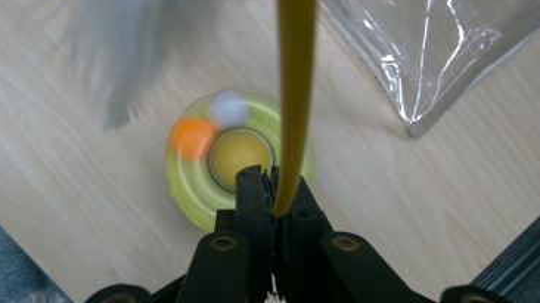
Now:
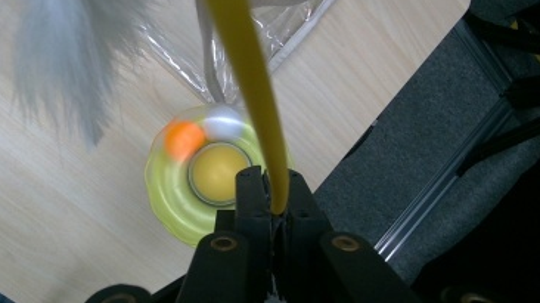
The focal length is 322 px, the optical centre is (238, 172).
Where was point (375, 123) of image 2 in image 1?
hidden
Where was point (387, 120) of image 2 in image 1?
hidden
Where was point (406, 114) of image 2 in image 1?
hidden
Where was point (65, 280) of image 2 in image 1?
out of view
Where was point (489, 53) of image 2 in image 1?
out of view
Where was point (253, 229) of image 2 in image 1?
on the gripper
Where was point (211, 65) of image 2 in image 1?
[403, 57]
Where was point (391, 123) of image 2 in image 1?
hidden
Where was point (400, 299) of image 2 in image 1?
on the gripper
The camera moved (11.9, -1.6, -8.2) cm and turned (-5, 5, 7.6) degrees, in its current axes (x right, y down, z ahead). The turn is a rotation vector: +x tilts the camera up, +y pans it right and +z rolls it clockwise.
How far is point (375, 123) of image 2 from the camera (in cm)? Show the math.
In image 1: hidden, so can't triangulate
Depth by eye ≈ 108.4 cm
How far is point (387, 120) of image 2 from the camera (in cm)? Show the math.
In image 1: hidden, so can't triangulate
Depth by eye ≈ 110.2 cm
